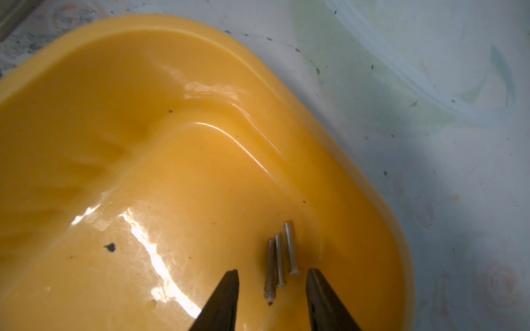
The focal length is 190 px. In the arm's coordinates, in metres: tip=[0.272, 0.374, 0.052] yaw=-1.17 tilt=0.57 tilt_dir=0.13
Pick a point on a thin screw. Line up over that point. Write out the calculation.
Thin screw: at (288, 225)
Spot straight below the gripper: (261, 255)
Error right in the image ≈ 0.019 m
Error up in the image ≈ 0.018 m
Image right, in the arm's axes = (cos(yaw), sin(yaw)) = (cos(-1.17), sin(-1.17)) = (0.390, -0.921)
Image up, in the arm's axes = (-sin(yaw), cos(yaw)) = (0.921, 0.390)
Move = error right × image right + error up × image up = 0.019 × (0.390, -0.921) + 0.018 × (0.921, 0.390) = (0.024, -0.010) m
Target = tip + move = (0.272, 0.374) + (0.024, -0.010) = (0.296, 0.364) m
Distance to move = √(0.024² + (-0.010)²) = 0.026 m
Lined up before moving (within 0.02 m)? 0.026 ≥ 0.02, so no
